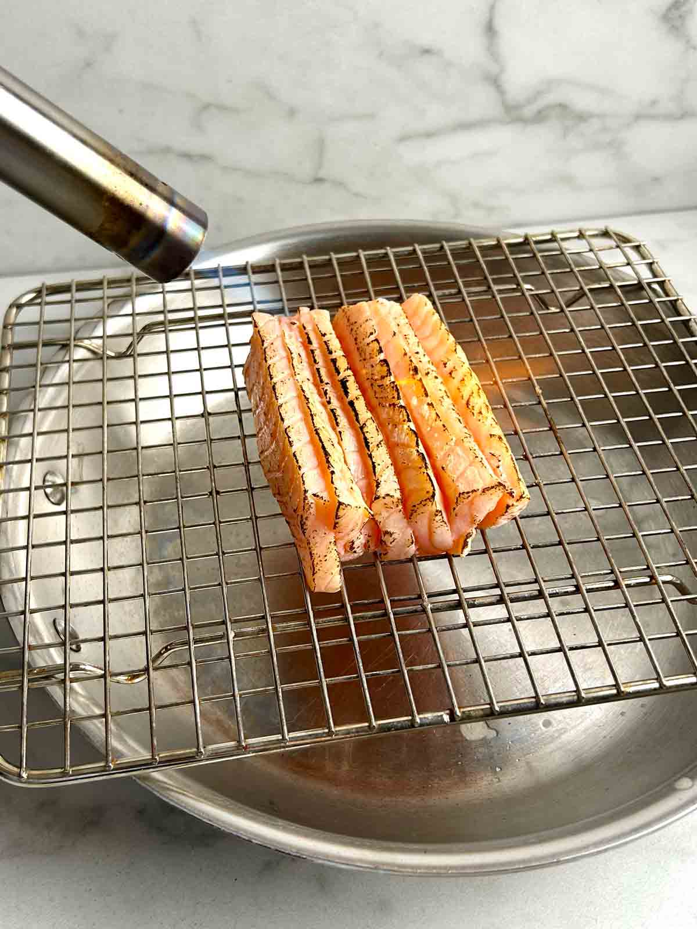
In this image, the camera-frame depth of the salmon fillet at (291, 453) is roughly 53.1 centimetres.
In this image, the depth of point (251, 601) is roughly 59.4 centimetres.
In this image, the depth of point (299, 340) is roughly 59.1 centimetres.
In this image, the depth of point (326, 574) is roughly 52.8 centimetres.
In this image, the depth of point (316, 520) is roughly 51.9 centimetres.
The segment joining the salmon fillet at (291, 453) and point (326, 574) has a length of 5.0 centimetres.
